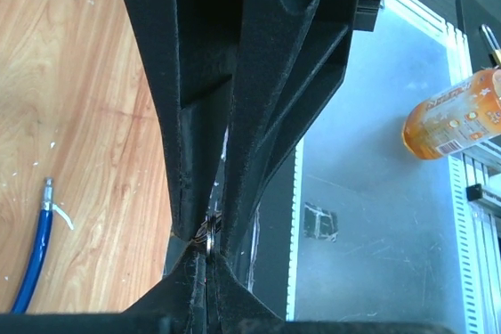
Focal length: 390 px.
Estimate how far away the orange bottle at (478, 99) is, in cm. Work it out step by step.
Real size ~ 9.3 cm
Endpoints: (467, 79), (498, 135)
Size in the image = sqrt((498 - 467)**2 + (135 - 79)**2) = 64 px
Distance from the camera = focal length * real size / size in the image = 390 * 9.3 / 64 = 56.7 cm
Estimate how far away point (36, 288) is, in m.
0.34
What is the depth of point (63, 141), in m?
0.39
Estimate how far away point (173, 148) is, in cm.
11.1
